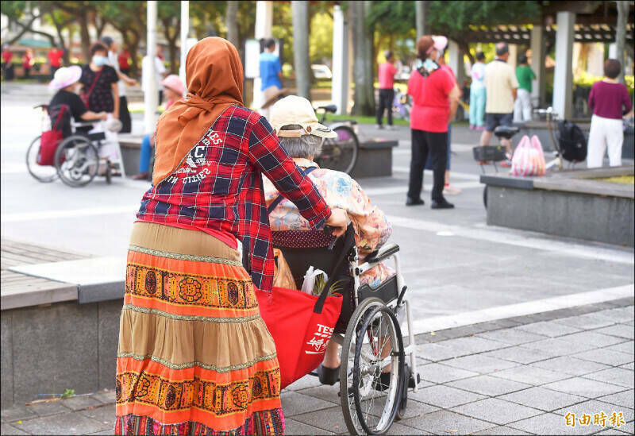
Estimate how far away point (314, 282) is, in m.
4.410
